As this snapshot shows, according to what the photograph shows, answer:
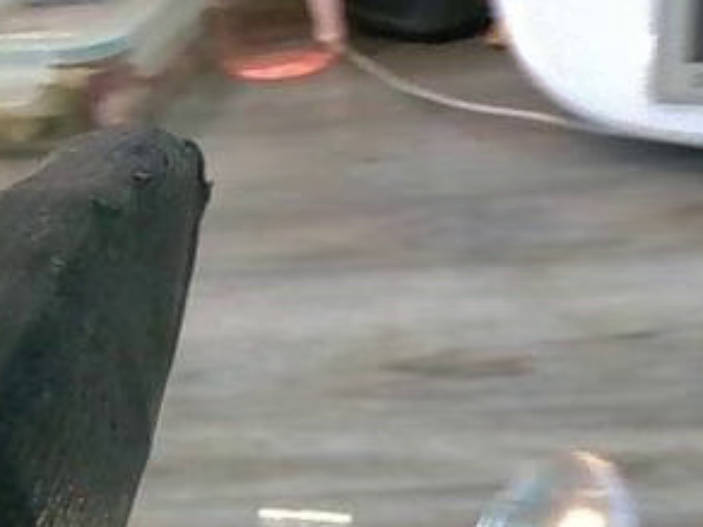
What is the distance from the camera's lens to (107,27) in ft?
1.54

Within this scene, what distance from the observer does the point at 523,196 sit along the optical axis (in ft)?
1.31

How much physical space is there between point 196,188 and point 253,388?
21.5 centimetres

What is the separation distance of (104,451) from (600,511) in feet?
0.55

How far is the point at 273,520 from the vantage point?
0.26 metres

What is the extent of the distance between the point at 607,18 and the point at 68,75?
9.71 inches

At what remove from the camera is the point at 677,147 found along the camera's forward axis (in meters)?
0.42

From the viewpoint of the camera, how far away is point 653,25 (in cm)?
39.4

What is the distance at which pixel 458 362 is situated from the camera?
0.31 meters

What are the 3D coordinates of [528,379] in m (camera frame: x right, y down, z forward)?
(0.054, 0.034, 0.298)

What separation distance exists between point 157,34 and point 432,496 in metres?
0.32

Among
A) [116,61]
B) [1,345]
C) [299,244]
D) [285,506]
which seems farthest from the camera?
[116,61]

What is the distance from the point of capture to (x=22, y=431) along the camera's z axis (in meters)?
0.07

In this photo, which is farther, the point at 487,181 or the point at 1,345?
the point at 487,181

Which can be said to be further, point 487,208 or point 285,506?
point 487,208

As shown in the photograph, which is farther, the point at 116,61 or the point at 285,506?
the point at 116,61

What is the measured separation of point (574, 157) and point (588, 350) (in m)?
0.14

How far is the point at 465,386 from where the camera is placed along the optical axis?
11.74 inches

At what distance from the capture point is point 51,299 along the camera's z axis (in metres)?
0.07

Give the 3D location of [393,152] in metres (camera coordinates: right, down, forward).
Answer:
(0.020, -0.052, 0.451)

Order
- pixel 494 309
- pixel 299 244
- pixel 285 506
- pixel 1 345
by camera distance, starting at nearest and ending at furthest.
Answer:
pixel 1 345
pixel 285 506
pixel 494 309
pixel 299 244

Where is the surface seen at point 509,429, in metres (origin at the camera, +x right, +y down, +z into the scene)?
(0.045, 0.046, 0.279)

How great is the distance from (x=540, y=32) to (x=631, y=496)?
227 millimetres
